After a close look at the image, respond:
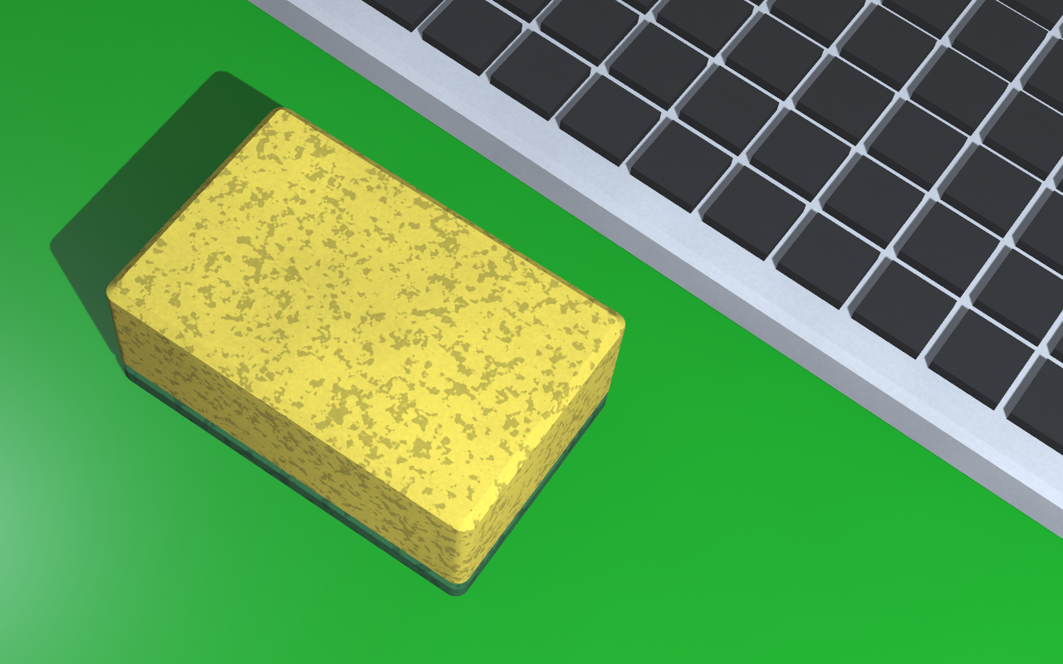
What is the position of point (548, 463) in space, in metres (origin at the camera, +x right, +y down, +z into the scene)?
(0.003, 0.026, 0.373)

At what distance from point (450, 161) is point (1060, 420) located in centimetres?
14.4

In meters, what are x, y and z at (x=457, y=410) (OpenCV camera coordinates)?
(-0.014, 0.015, 0.351)

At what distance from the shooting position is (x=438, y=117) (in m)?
0.421

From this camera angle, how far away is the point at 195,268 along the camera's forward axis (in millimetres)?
361

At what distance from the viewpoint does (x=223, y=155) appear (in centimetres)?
41.8

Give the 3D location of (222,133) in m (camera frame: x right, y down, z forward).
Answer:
(-0.069, -0.045, 0.420)

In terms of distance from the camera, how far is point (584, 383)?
359 mm

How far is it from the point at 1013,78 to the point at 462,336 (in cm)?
15.2

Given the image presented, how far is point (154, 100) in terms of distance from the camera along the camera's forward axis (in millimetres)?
423

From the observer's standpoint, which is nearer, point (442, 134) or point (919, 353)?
point (919, 353)

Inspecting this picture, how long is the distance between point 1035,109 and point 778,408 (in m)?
0.093

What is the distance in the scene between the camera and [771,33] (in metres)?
0.425

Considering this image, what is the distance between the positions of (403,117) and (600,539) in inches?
4.36

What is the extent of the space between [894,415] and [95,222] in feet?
0.579

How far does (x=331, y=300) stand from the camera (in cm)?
36.0

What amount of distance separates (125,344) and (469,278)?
0.230 feet

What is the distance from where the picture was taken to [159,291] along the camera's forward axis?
1.175ft

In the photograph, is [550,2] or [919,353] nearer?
[919,353]

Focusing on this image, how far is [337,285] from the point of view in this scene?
14.25 inches
